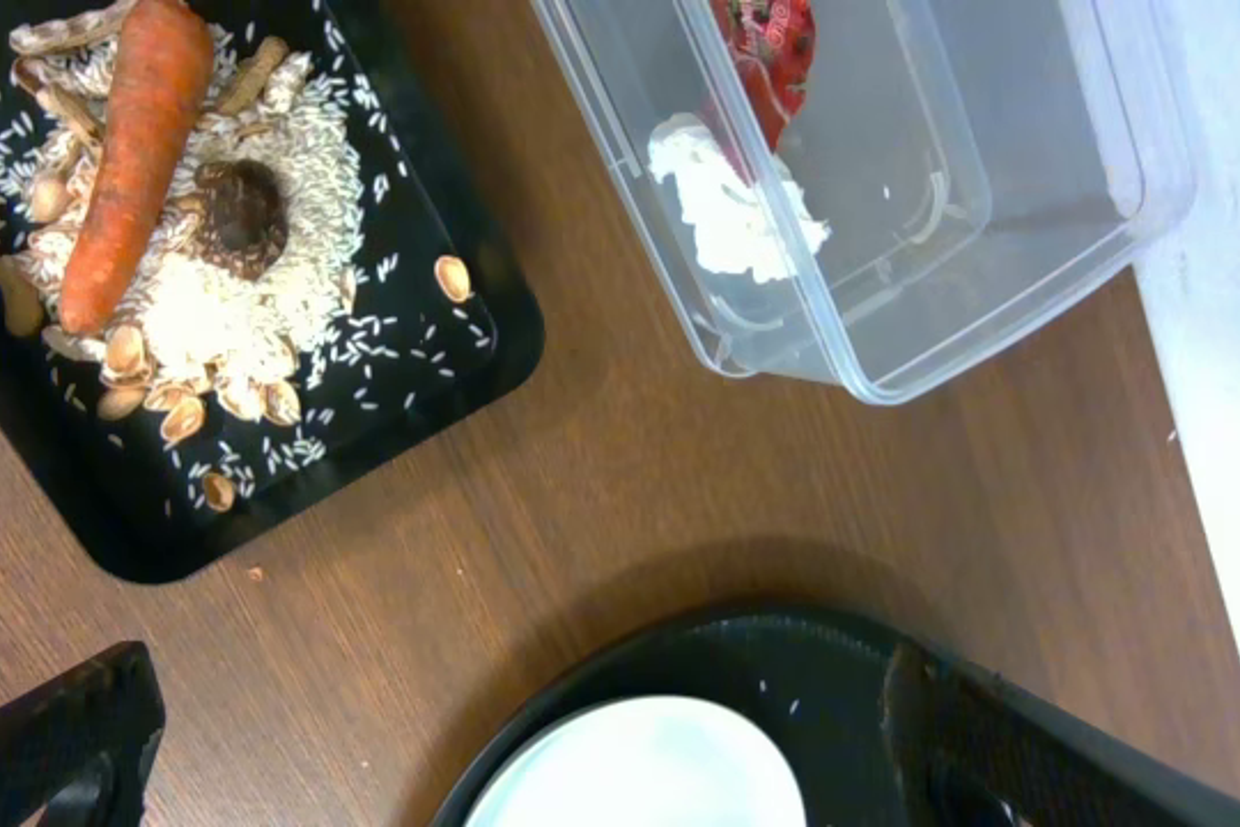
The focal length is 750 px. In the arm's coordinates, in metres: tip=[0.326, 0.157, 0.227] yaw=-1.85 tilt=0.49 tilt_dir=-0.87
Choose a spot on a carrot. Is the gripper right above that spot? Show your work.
Carrot: pixel (166, 49)
Spot straight below the gripper: (374, 467)
Error right in the image ~ -0.073 m
Error up in the image ~ 0.151 m
Image right, in the arm's axes = (cos(yaw), sin(yaw)) = (cos(-1.85), sin(-1.85)) = (-0.276, -0.961)
Image up, in the arm's axes = (-sin(yaw), cos(yaw)) = (0.961, -0.276)
Move = error right * image right + error up * image up = -0.073 * (-0.276, -0.961) + 0.151 * (0.961, -0.276) = (0.165, 0.028) m
Target = tip + move = (0.326, 0.157) + (0.165, 0.028) = (0.491, 0.185) m
Distance to move = sqrt(0.165**2 + 0.028**2) = 0.167 m
Lined up (within 0.02 m)? 0.167 >= 0.02, so no
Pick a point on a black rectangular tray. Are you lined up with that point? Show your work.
Black rectangular tray: pixel (115, 483)
Spot straight below the gripper: (374, 467)
Error right in the image ~ -0.099 m
Error up in the image ~ -0.006 m
Image right, in the arm's axes = (cos(yaw), sin(yaw)) = (cos(-1.85), sin(-1.85)) = (-0.276, -0.961)
Image up, in the arm's axes = (-sin(yaw), cos(yaw)) = (0.961, -0.276)
Move = error right * image right + error up * image up = -0.099 * (-0.276, -0.961) + (-0.006) * (0.961, -0.276) = (0.022, 0.097) m
Target = tip + move = (0.326, 0.157) + (0.022, 0.097) = (0.348, 0.254) m
Distance to move = sqrt(0.022**2 + 0.097**2) = 0.099 m
Lined up (within 0.02 m)? 0.099 >= 0.02, so no
